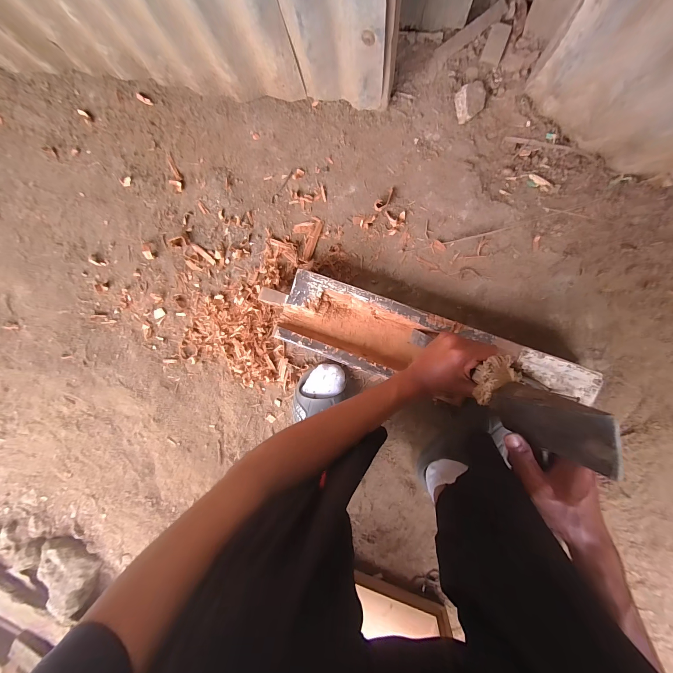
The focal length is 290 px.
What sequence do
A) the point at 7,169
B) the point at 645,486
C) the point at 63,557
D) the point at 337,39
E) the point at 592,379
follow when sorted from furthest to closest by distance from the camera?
the point at 63,557
the point at 7,169
the point at 645,486
the point at 592,379
the point at 337,39

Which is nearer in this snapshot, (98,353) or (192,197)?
(192,197)

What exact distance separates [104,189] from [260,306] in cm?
39.2

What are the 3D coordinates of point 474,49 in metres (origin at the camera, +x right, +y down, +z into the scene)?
(0.228, -0.476, 0.483)

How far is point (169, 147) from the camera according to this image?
1.843 feet

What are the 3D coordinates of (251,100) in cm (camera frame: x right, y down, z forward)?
(-15.4, -42.7, 52.7)

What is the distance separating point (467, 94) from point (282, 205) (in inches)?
14.24

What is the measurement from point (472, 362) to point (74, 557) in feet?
3.155

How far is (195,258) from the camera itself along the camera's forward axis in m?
0.590

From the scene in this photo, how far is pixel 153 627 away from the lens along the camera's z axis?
185 millimetres

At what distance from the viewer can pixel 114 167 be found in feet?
1.883

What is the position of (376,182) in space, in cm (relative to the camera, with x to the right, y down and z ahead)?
(7.4, -28.2, 53.2)

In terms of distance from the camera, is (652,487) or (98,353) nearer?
(652,487)

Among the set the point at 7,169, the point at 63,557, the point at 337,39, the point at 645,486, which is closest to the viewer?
the point at 337,39

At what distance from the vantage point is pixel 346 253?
1.810 ft

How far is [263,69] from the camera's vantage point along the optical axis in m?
0.452

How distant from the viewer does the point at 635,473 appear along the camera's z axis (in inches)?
20.78

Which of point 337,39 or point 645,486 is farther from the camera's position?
point 645,486

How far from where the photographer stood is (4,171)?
592mm

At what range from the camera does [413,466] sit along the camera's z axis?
0.587m

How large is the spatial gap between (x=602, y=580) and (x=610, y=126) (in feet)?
1.943

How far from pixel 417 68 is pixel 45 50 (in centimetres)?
62.9

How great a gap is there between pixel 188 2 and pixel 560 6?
0.505m
